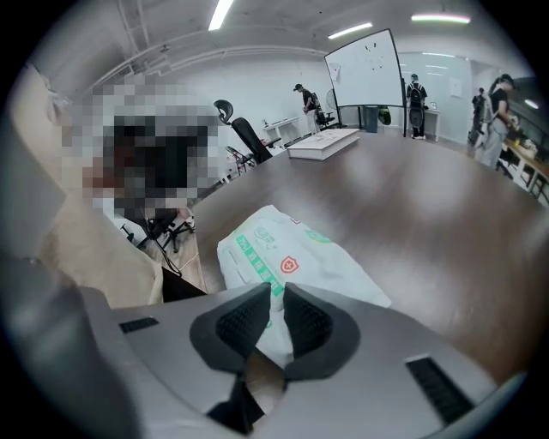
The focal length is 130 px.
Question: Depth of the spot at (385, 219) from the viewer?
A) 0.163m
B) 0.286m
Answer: A

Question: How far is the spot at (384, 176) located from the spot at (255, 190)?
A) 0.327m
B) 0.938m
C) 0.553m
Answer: A

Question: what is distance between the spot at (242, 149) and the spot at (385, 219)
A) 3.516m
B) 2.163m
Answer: A

